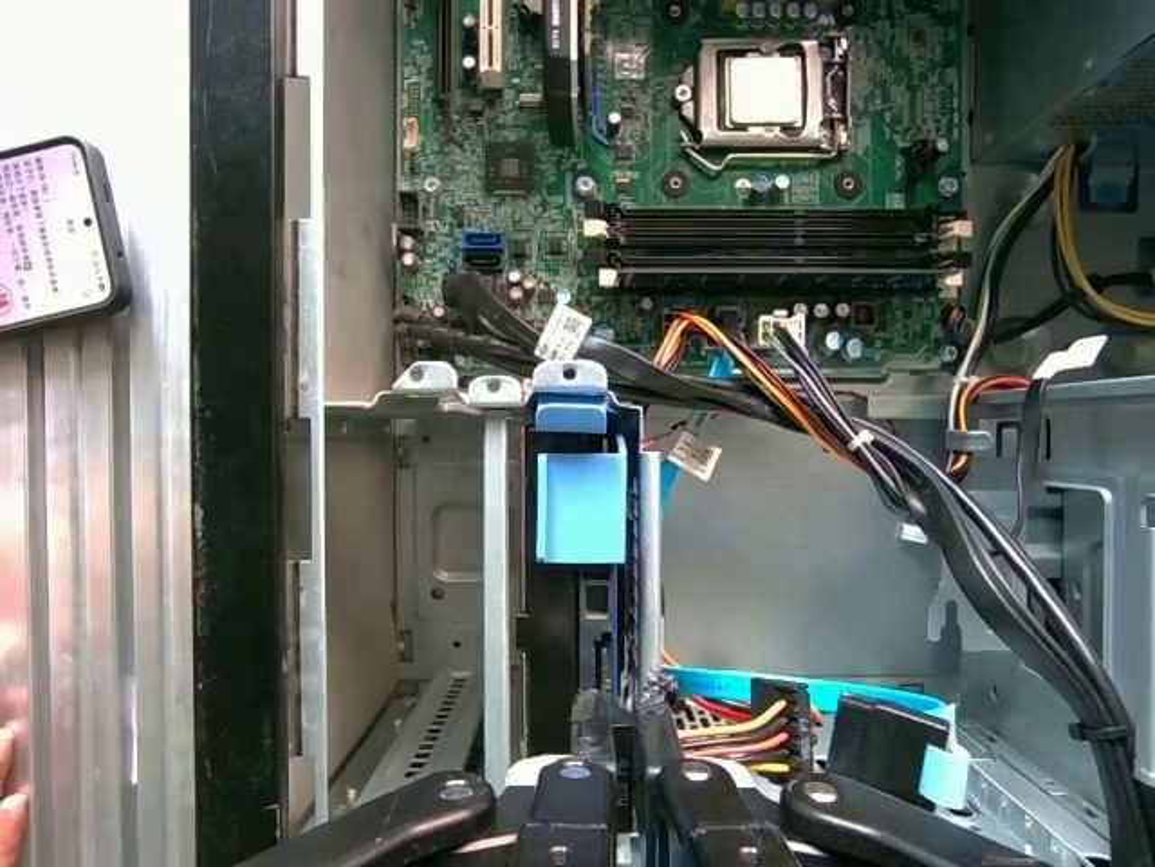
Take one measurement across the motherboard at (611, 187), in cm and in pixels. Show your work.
Actual size: about 24.2 cm
Endpoints: (399, 187), (960, 187)
Size in pixels = 960 - 399 = 561 px
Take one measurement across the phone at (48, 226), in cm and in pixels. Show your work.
Actual size: about 7.9 cm
Endpoints: (32, 145), (68, 320)
Size in pixels = sqrt((68 - 32)^2 + (320 - 145)^2) = 179 px
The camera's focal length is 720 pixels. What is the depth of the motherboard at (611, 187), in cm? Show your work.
Distance = focal length * actual size / size in pixels = 720 * 24.2 / 561 = 31.1 cm
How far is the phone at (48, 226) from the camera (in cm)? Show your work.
Distance = focal length * actual size / size in pixels = 720 * 7.9 / 179 = 31.8 cm
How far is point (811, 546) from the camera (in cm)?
32.8
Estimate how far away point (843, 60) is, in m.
0.304
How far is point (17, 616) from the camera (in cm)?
32.8
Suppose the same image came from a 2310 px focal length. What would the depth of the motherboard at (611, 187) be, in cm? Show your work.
Distance = focal length * actual size / size in pixels = 2310 * 24.2 / 561 = 99.6 cm
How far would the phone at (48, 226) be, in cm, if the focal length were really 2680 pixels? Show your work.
Distance = focal length * actual size / size in pixels = 2680 * 7.9 / 179 = 118.3 cm
